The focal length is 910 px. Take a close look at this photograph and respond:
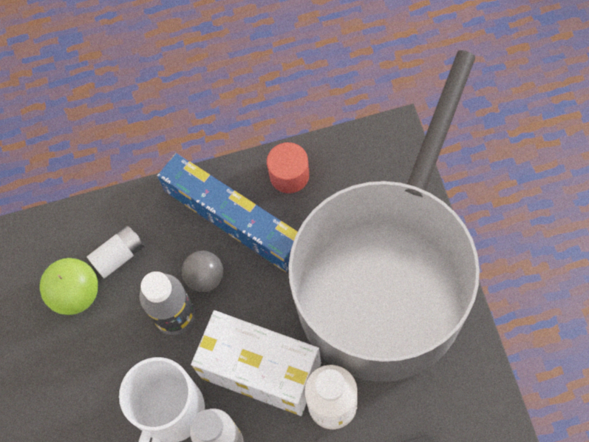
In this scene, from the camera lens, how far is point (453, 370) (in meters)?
1.034

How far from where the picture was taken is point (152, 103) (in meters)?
2.072

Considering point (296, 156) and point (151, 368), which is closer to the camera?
point (151, 368)

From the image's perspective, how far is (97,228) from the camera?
1125 millimetres

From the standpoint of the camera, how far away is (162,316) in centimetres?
99.6

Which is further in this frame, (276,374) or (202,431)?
(276,374)

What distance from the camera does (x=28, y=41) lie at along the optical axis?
2.154 metres

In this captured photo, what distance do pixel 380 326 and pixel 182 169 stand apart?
0.983 feet

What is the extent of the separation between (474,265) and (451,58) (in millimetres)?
1188

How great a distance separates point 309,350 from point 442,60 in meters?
1.244

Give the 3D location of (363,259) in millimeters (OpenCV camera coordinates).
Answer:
(83, 46, 1085)

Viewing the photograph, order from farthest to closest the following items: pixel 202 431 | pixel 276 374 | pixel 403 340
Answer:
1. pixel 403 340
2. pixel 276 374
3. pixel 202 431

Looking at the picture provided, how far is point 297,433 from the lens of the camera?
3.340 ft

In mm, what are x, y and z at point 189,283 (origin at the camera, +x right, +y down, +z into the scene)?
(-121, 72, 1055)

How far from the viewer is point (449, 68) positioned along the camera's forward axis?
2.060 meters

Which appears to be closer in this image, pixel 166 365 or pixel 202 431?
pixel 202 431

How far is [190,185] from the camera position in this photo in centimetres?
108.3

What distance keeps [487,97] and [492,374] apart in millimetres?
1111

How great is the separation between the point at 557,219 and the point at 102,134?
101.1cm

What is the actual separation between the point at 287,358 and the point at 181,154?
1.113 m

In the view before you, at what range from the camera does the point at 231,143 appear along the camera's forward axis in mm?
2023

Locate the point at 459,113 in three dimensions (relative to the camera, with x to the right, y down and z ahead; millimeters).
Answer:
(364, -238, 2016)

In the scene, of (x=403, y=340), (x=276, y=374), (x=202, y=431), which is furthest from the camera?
(x=403, y=340)
